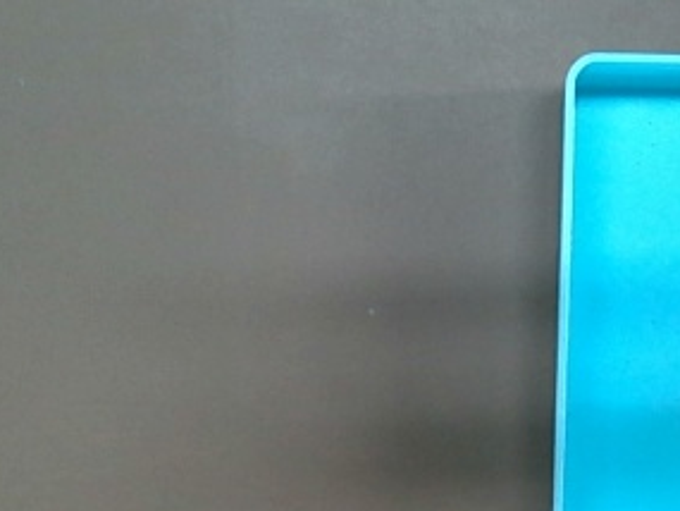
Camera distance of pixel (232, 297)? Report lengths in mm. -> 567 mm
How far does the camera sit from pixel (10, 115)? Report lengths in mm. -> 572 mm
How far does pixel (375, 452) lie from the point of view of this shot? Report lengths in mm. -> 567 mm
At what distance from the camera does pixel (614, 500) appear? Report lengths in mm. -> 549 mm
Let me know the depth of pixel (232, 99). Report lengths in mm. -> 553 mm
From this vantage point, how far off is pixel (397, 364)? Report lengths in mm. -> 558 mm
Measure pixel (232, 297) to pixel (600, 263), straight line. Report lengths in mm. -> 219 mm
